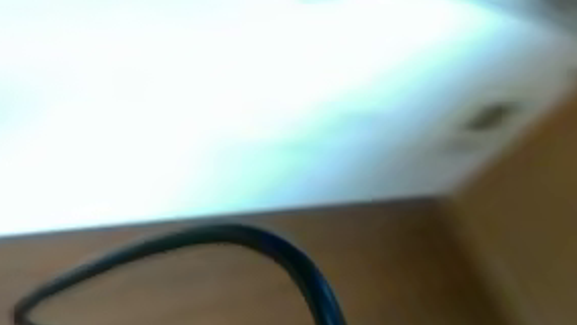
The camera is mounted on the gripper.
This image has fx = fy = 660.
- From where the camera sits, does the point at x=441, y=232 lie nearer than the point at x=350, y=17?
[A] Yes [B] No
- B
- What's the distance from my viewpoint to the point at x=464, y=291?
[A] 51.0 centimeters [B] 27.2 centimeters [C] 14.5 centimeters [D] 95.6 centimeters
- D
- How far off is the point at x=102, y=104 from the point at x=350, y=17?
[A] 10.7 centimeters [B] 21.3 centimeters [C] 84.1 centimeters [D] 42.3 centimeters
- B
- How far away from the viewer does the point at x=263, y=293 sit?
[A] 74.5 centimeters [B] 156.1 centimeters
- A
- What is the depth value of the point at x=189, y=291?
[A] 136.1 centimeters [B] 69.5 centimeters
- B
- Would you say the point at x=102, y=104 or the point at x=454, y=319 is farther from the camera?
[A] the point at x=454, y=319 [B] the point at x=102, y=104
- A
